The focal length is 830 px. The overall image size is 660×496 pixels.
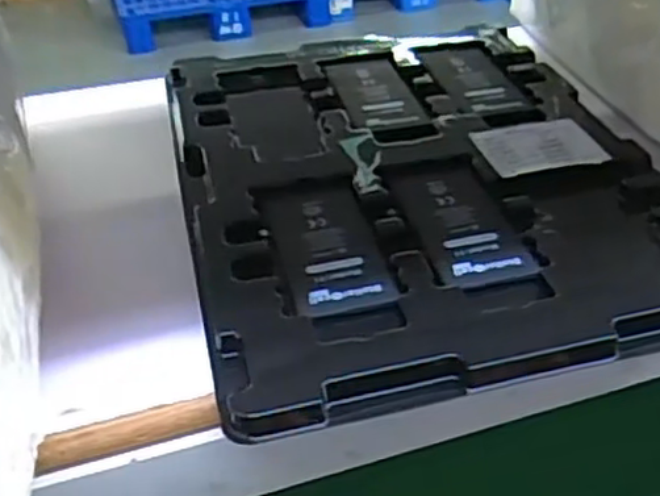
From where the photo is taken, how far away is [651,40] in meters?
0.40

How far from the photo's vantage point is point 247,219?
38.8cm

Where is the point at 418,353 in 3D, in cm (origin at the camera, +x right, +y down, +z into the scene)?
(3.3, 3.9, 30.3)

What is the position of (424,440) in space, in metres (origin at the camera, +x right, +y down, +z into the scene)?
(0.040, 0.081, 0.342)

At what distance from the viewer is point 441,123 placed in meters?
0.45

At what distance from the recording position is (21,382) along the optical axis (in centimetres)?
26.2

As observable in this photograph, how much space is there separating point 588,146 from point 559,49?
122 millimetres

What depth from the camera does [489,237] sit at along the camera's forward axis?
36.5 cm

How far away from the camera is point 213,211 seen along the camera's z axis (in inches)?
15.48

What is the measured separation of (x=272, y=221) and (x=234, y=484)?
12.2cm

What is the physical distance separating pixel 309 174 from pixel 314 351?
5.26 inches

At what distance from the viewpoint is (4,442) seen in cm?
24.3

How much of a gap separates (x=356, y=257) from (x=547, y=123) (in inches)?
6.02

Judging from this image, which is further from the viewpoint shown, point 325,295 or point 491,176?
point 491,176

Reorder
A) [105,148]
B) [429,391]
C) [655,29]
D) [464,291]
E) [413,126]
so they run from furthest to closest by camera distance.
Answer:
[105,148] > [413,126] > [655,29] > [464,291] > [429,391]

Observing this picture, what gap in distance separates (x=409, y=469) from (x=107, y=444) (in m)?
0.51

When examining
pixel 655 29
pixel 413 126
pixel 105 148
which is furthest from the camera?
pixel 105 148

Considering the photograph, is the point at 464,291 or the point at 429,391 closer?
the point at 429,391

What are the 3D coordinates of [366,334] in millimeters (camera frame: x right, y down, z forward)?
(14, 33, 314)

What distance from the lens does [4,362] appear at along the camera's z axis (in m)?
0.25

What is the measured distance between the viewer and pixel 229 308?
33.4 cm

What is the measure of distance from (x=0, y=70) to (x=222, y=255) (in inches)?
4.57

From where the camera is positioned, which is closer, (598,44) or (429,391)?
(429,391)
